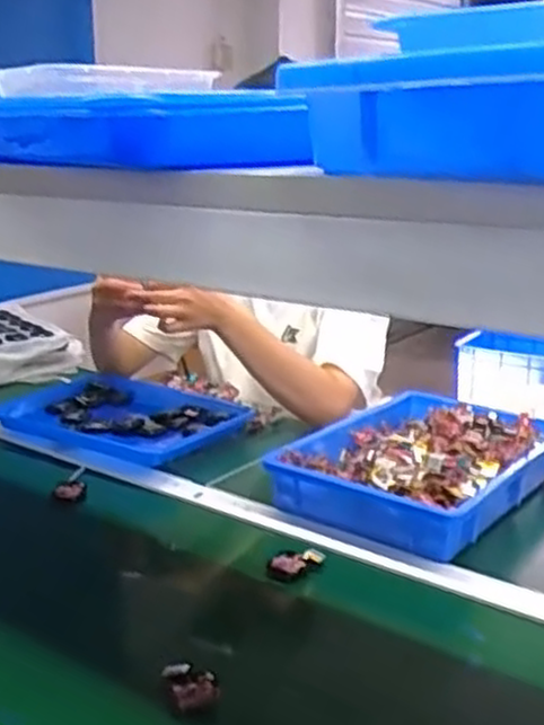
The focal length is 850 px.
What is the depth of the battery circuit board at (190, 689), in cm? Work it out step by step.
Opposite edges: (161, 682), (218, 682)
Physical span ≈ 4.6 cm
Apparent span = 218 − 161 = 57 px
Depth = focal length × physical span / apparent span = 850 × 4.6 / 57 = 68.6 cm
